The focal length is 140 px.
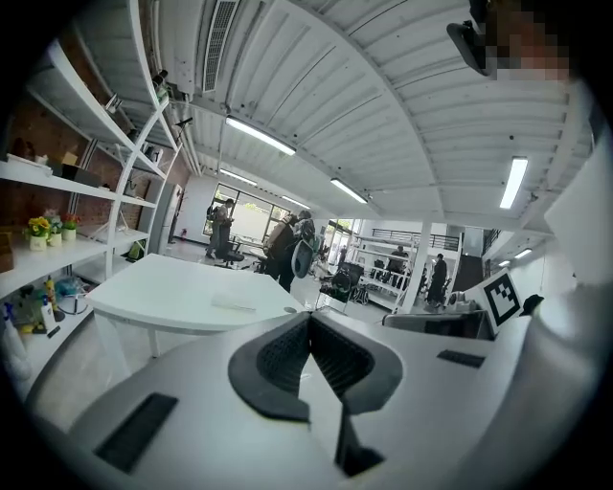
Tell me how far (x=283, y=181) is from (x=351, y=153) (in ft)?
8.349

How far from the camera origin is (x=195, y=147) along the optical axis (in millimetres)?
2908

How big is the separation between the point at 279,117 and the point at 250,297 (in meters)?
2.649

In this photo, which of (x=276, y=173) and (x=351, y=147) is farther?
(x=276, y=173)

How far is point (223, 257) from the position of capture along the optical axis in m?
2.663

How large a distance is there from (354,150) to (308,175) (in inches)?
62.77

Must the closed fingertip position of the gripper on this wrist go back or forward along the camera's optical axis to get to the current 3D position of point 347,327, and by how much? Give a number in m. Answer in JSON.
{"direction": "back", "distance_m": 0.028}

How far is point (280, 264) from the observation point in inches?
70.89

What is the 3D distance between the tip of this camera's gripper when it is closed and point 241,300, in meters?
0.567

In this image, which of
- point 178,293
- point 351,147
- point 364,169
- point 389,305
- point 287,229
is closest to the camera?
point 178,293

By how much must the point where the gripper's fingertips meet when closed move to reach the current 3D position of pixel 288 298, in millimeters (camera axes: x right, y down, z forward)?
(-106, 243, 635)

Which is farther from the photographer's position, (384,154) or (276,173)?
(276,173)

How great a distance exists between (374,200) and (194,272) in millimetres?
4412

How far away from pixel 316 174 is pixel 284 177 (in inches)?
44.52

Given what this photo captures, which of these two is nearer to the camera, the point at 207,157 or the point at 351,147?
the point at 351,147

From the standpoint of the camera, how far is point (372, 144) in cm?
197.7

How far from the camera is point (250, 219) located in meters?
4.823

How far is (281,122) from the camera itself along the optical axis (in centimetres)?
200.1

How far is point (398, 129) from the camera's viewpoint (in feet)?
4.943

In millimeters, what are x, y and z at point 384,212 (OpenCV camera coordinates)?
(2522, -986, 4337)

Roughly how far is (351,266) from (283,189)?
3.237 meters

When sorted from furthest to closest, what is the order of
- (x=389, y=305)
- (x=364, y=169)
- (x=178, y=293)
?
(x=389, y=305) > (x=364, y=169) > (x=178, y=293)

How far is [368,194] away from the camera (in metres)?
3.418

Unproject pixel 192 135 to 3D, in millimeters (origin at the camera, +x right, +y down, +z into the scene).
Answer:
(-2825, -2677, 2519)

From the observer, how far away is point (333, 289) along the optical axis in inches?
89.30

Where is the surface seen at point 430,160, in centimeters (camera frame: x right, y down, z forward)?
(195.2, -131.5, 168.6)

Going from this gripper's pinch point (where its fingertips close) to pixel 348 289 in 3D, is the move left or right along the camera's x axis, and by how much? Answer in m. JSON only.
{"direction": "right", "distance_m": 0.668}
